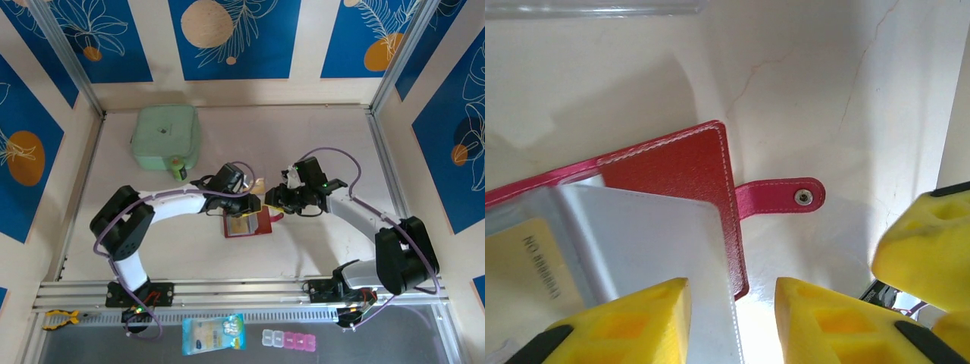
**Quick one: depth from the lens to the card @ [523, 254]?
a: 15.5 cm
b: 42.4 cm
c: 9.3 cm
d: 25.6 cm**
c

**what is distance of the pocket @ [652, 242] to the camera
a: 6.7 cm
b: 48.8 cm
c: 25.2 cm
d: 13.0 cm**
d

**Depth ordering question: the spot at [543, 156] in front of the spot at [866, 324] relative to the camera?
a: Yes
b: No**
b

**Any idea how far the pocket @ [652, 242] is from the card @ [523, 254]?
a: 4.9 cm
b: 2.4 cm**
a

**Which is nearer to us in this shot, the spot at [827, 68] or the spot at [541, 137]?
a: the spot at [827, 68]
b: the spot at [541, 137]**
b

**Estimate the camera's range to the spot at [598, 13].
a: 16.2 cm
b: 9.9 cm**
b

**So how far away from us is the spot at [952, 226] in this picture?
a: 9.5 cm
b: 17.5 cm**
a

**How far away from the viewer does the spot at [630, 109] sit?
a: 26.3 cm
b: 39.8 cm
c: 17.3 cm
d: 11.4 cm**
d

